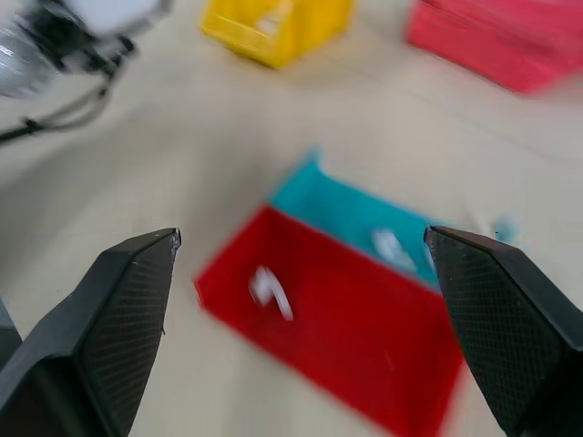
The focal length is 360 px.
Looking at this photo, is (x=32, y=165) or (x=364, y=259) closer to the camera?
(x=364, y=259)

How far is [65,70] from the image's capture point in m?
0.221

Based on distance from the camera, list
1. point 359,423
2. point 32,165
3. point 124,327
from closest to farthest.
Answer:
point 124,327 → point 359,423 → point 32,165

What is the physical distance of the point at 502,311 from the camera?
0.224 ft

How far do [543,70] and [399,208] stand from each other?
262 millimetres

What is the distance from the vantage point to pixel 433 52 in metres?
0.452

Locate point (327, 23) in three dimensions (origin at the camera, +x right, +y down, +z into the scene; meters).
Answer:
(0.052, -0.250, 0.458)

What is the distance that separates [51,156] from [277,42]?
261 millimetres

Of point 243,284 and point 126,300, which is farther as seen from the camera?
point 243,284

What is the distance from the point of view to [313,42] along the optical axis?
0.453 metres

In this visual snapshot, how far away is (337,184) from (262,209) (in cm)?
8.1

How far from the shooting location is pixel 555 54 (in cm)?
37.0

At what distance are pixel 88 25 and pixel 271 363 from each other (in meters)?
0.223

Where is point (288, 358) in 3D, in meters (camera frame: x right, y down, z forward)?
(0.001, 0.084, 0.213)

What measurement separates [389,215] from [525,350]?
22.2 cm

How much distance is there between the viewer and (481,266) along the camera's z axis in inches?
2.96

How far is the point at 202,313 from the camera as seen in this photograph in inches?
9.38

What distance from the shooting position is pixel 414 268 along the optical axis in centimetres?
24.6

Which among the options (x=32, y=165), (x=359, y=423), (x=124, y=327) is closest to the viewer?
(x=124, y=327)

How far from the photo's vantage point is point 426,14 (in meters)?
0.435

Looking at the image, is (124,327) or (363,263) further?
(363,263)

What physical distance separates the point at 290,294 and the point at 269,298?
1.4cm

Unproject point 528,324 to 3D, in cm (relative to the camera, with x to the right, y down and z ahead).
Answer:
(4.2, 1.9, 6.2)
